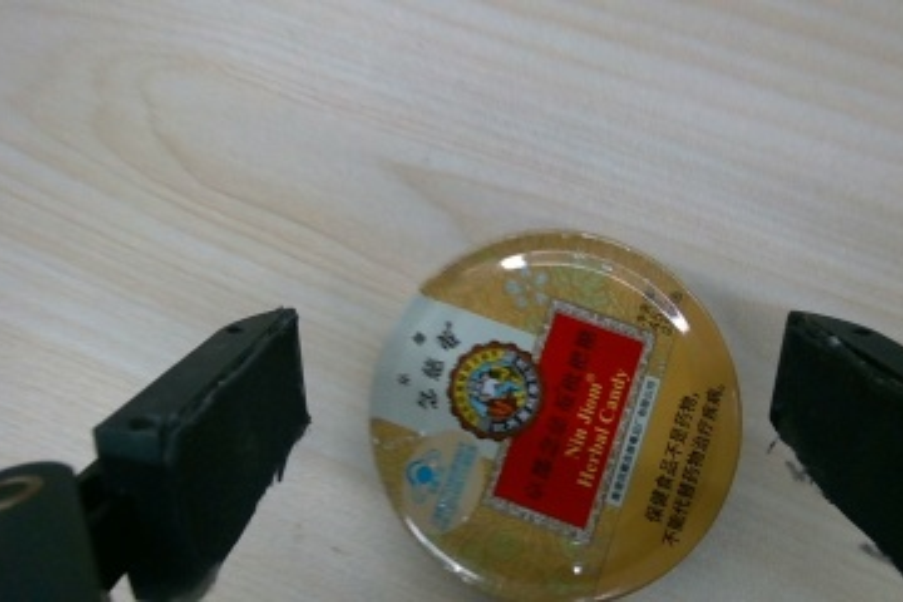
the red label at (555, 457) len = 4 centimeters.
